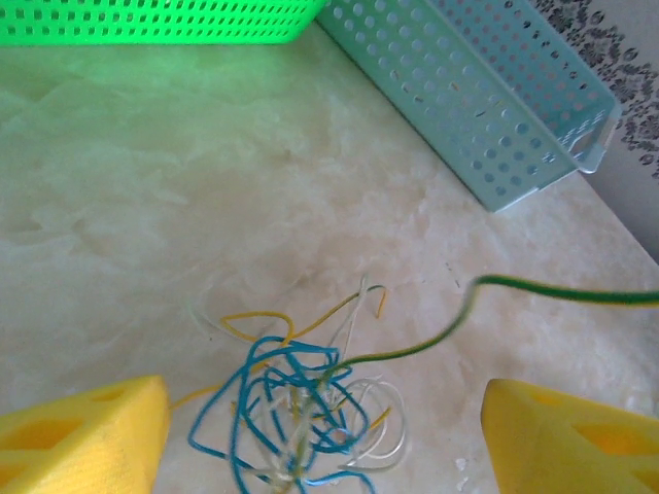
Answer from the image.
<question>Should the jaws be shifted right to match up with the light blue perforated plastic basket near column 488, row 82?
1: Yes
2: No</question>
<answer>1</answer>
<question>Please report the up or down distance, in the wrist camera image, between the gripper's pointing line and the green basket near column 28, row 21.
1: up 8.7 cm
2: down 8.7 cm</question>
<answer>1</answer>
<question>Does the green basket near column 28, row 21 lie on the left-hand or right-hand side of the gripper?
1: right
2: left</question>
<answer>2</answer>
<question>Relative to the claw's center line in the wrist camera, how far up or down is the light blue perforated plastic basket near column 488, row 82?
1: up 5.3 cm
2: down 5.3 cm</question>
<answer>1</answer>
